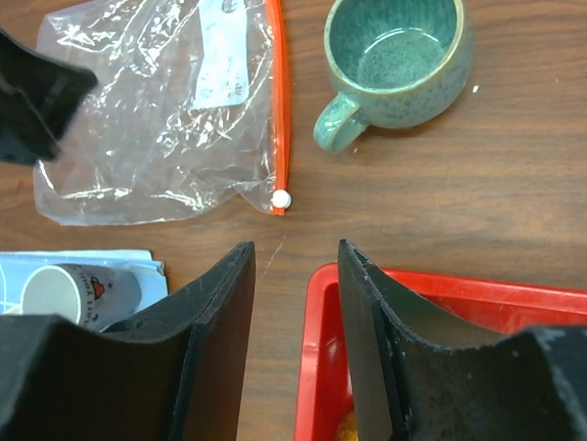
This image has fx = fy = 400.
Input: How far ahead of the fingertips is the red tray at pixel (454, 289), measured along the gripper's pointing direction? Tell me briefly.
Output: Around 0.034 m to go.
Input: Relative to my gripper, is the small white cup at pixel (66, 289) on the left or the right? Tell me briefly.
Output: Left, judging by the image.
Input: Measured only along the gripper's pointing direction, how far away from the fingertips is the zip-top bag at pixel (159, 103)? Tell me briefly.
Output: Approx. 0.271 m.
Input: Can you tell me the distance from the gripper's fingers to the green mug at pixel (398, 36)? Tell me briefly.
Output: Looks like 0.259 m.
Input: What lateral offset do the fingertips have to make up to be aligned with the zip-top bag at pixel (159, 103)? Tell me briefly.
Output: 0.148 m to the left, more or less.
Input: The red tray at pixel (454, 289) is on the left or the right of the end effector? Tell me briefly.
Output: I'd say right.
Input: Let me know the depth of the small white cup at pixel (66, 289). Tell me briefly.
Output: Approximately 0.338 m.
